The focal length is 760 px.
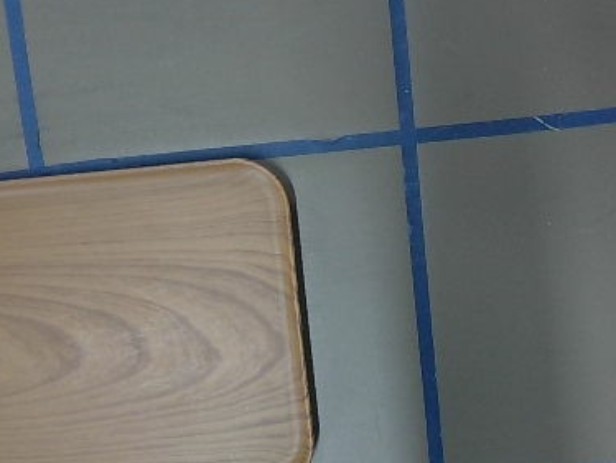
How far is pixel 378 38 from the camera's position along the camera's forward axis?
492 millimetres

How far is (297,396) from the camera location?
51.7 cm

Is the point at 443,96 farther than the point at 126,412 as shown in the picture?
No

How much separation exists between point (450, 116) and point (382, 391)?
190mm

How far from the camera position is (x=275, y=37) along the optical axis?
1.626 feet

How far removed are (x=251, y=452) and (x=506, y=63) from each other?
0.31 metres

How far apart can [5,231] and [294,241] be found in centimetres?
19.0

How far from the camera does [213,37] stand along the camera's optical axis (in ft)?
1.63

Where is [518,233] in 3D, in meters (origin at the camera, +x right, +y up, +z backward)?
(0.139, -0.001, -0.499)

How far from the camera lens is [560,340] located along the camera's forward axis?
505 millimetres

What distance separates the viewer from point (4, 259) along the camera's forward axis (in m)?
0.52

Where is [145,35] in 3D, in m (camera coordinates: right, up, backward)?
(-0.104, 0.126, -0.500)

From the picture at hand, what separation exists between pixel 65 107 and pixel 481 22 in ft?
0.90

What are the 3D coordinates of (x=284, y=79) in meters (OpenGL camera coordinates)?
(-0.015, 0.098, -0.498)

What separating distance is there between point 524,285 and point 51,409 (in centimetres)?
32.9

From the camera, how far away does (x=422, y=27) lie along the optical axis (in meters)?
0.49

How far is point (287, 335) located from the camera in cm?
51.3

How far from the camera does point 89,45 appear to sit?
503mm

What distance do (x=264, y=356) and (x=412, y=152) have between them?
0.17 m
